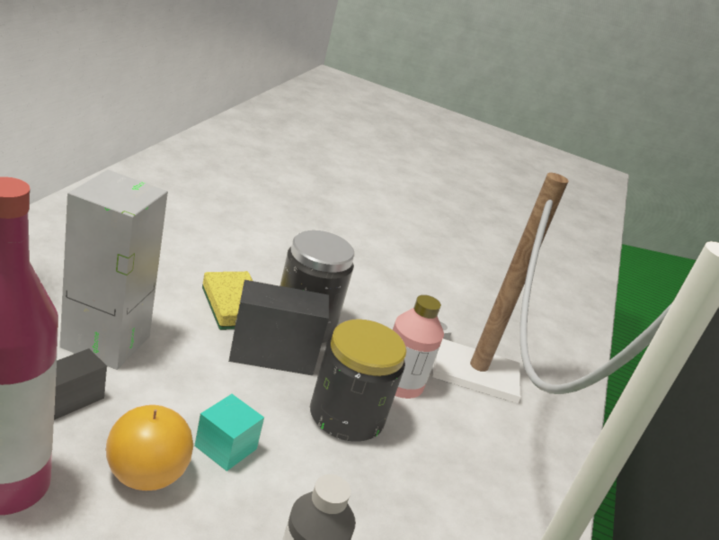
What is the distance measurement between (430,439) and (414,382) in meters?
0.073

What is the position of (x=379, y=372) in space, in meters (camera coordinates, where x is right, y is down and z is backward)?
(0.021, 0.106, -0.777)

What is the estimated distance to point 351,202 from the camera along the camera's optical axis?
4.392ft

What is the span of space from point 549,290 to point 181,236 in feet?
1.978

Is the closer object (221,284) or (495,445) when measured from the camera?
(495,445)

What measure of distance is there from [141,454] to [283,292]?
0.917 ft

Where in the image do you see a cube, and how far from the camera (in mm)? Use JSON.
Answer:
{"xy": [228, 431], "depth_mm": 732}

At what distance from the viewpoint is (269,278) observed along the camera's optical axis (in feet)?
3.494

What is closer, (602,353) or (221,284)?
(221,284)

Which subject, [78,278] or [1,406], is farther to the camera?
[78,278]

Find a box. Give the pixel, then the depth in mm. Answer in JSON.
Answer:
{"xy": [110, 265], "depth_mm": 767}

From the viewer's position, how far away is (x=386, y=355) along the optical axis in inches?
31.05

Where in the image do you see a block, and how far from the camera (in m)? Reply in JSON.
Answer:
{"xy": [78, 382], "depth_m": 0.749}

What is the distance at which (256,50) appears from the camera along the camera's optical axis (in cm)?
159.2

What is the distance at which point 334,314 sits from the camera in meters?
0.941

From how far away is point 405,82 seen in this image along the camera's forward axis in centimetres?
285.7

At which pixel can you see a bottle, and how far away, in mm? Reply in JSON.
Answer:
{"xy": [419, 344], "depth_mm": 871}

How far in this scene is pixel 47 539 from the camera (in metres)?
0.638

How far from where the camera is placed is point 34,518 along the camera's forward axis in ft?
2.139

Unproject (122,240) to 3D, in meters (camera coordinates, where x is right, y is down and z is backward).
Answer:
(-0.238, -0.029, -0.749)

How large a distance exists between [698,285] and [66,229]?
609 mm
